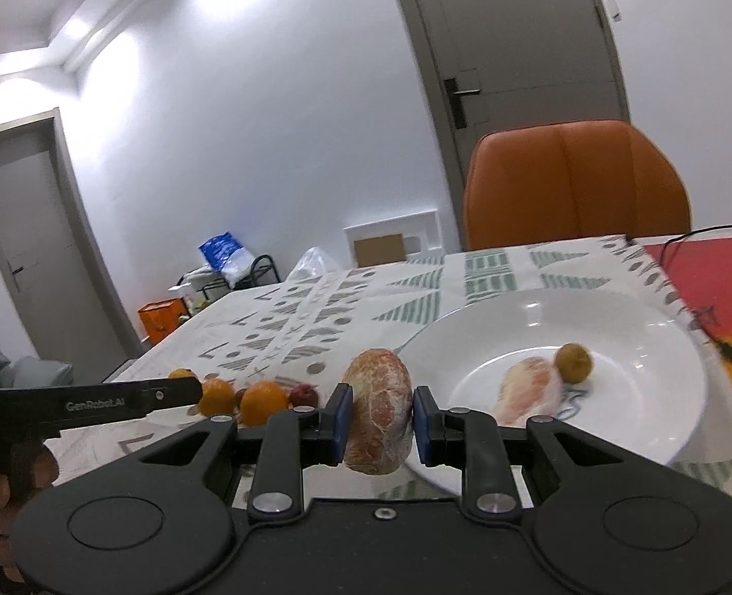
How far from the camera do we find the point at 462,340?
0.290m

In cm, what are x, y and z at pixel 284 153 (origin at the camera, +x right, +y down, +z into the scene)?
(-41.7, -73.0, 181.5)

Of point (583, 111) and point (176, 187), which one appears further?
point (176, 187)

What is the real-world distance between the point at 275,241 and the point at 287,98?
0.774m

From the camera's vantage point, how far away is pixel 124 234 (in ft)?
7.837

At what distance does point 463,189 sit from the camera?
1644 mm

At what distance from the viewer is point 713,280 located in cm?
28.3

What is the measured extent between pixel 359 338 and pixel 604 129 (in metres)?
0.692

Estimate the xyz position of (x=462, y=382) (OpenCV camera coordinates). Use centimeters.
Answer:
(7.1, 6.3, 26.9)

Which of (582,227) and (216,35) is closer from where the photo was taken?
(582,227)

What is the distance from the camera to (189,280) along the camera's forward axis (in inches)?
81.86

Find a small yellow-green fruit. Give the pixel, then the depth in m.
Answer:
(574, 363), 0.223 m

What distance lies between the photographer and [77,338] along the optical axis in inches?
85.60

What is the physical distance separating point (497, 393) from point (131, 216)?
277.4 cm

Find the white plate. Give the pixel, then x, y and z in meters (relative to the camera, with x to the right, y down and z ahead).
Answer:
[630,317], at (0.194, 0.014, 0.232)

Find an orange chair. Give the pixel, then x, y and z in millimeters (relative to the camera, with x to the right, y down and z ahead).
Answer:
[574,184], at (427, -235, 679)

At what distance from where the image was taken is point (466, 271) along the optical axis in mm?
461

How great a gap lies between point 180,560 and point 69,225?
10.159 feet

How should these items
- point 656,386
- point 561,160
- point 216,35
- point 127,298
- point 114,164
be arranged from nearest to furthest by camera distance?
1. point 656,386
2. point 561,160
3. point 216,35
4. point 114,164
5. point 127,298

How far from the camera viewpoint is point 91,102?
1983 mm
